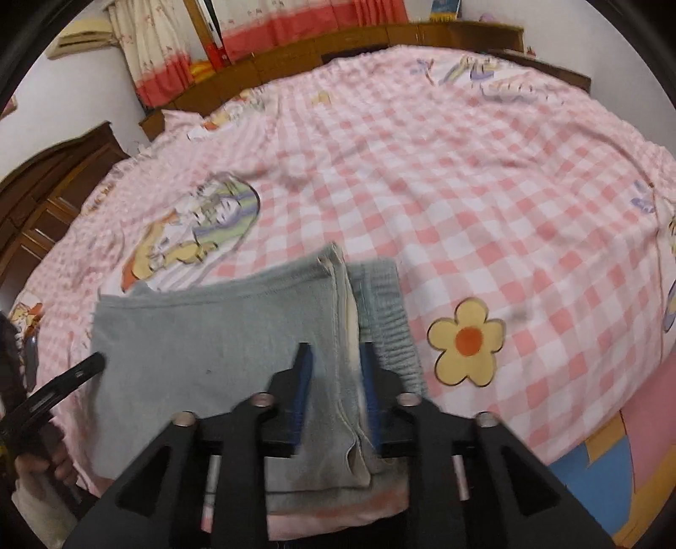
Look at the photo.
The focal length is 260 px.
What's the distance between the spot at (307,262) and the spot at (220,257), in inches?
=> About 5.3 inches
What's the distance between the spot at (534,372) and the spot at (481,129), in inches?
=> About 12.1 inches
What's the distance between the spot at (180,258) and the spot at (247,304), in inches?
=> About 6.3 inches
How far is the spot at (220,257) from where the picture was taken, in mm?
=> About 252 millimeters
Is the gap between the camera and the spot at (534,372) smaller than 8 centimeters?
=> No
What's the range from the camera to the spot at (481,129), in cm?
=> About 26.5 centimeters
